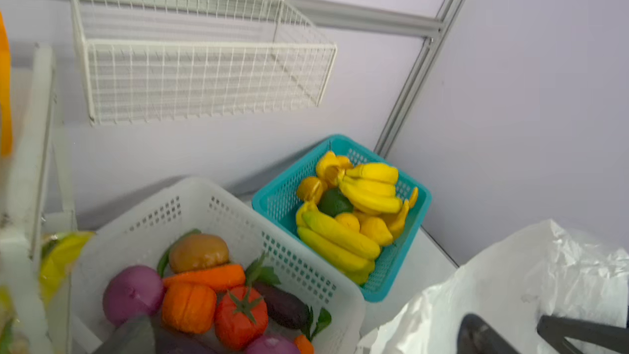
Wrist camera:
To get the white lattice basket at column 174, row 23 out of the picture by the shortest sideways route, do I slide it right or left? left
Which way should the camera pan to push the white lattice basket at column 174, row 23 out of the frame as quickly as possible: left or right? right
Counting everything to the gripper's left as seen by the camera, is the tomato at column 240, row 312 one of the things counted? yes
